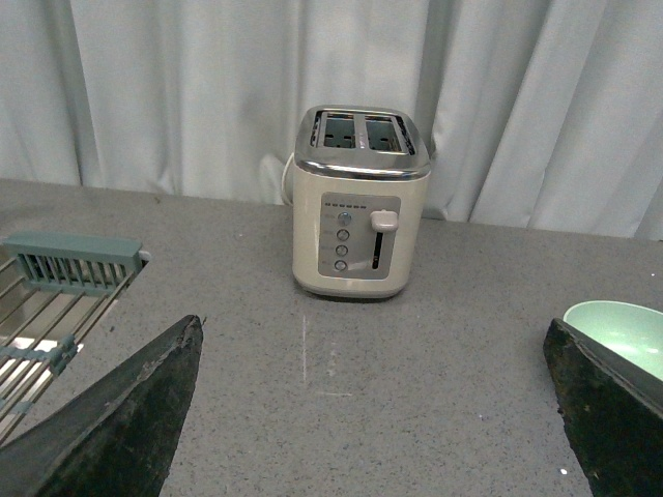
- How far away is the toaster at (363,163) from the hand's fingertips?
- Estimated at 344 mm.
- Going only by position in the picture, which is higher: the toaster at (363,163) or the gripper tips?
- The toaster at (363,163) is higher in the picture.
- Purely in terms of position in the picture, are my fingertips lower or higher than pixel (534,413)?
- In the picture, the fingertips appear higher than pixel (534,413).
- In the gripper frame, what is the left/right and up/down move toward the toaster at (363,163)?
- It's 23 mm right and 65 mm down in the gripper's frame.
